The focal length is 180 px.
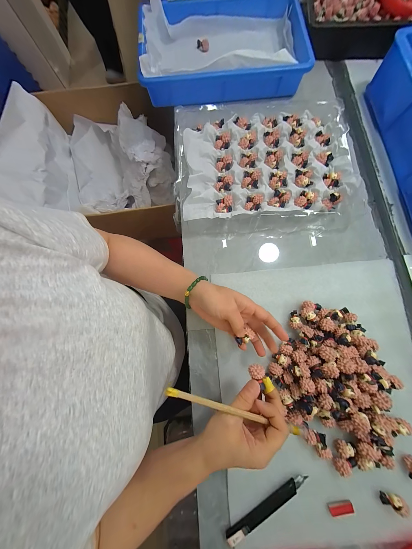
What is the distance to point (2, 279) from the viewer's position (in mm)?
138

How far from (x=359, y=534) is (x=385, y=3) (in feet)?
3.51

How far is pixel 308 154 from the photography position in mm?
354

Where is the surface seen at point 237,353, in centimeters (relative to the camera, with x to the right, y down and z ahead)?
(5.5, 13.7, 31.1)

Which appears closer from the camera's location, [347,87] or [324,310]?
[324,310]

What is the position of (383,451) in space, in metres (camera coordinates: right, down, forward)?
(0.259, 0.258, 0.262)

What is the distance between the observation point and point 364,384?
0.25 metres

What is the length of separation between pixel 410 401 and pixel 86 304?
493 mm

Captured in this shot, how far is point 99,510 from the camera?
0.17m

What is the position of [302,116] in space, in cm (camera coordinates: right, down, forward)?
(20.2, -33.1, 37.6)

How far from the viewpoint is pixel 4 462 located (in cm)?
11.7

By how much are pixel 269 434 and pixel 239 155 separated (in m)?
0.45

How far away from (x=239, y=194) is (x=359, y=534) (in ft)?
1.77

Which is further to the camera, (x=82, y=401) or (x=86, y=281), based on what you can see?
(x=86, y=281)

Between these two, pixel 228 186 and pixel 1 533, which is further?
pixel 228 186

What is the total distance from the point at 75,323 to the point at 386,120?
67.0 cm

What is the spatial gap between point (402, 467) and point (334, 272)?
0.30 meters

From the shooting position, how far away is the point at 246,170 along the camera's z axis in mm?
351

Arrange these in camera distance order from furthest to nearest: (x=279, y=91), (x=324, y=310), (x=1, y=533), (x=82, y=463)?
(x=279, y=91) → (x=324, y=310) → (x=82, y=463) → (x=1, y=533)

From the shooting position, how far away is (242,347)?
0.876 feet

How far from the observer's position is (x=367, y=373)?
252 mm

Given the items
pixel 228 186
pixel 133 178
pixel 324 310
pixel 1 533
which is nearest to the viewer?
pixel 1 533

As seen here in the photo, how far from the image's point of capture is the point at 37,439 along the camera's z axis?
13.4 cm
